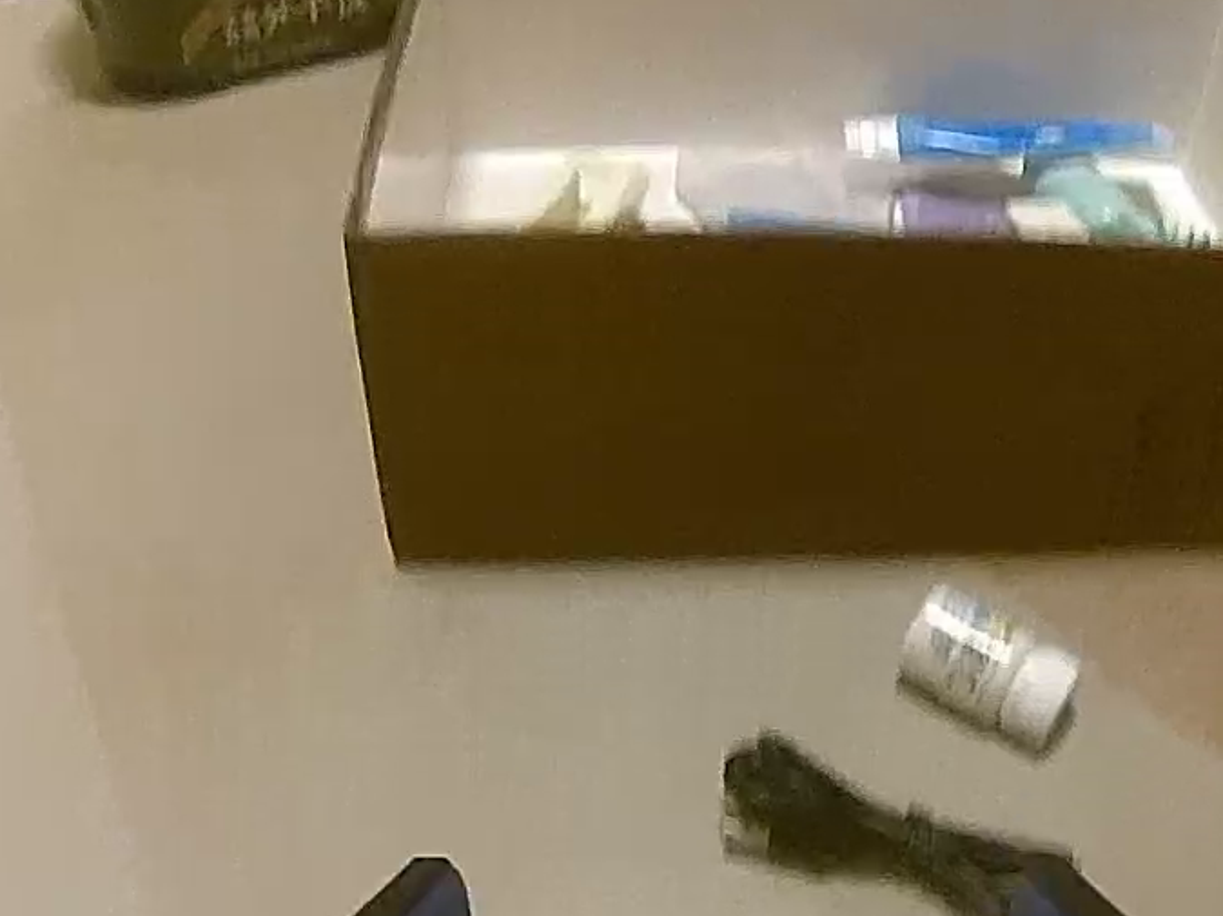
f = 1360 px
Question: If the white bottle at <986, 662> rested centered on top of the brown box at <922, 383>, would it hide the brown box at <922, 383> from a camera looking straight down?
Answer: no

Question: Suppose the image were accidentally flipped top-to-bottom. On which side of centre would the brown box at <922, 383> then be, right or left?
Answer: right

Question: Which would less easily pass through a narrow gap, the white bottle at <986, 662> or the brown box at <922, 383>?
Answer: the brown box

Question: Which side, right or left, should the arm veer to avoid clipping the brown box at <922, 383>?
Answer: left

